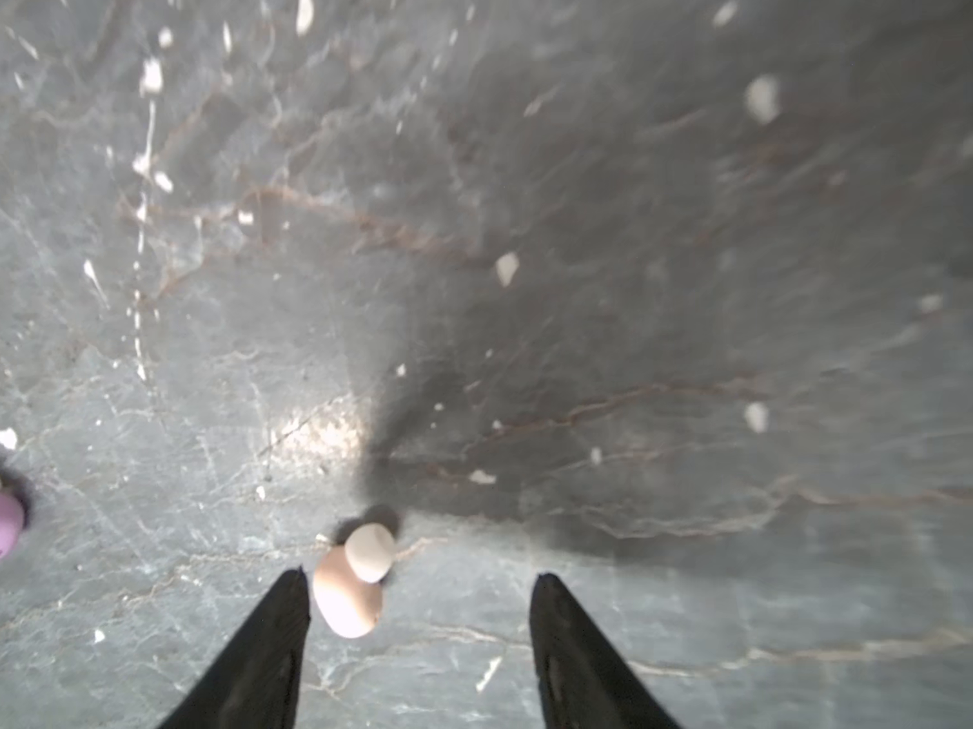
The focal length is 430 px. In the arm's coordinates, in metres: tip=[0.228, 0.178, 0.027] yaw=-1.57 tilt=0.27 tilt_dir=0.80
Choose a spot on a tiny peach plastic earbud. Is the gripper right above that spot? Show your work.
Tiny peach plastic earbud: pixel (345, 600)
Where the gripper would land: (441, 536)
Offset right in the image ≈ -0.022 m
Offset up in the image ≈ -0.013 m
Image right, in the arm's axes = (cos(yaw), sin(yaw)) = (cos(-1.57), sin(-1.57)) = (0.001, -1.000)
Image up, in the arm's axes = (-sin(yaw), cos(yaw)) = (1.000, 0.001)
Move = offset right · image right + offset up · image up = -0.022 · (0.001, -1.000) + (-0.013) · (1.000, 0.001) = (-0.013, 0.022) m
Goal = tip + move = (0.228, 0.178) + (-0.013, 0.022) = (0.215, 0.200) m
Distance to move = √((-0.013)² + 0.022²) = 0.026 m
Lined up (within 0.02 m)? 0.026 ≥ 0.02, so no
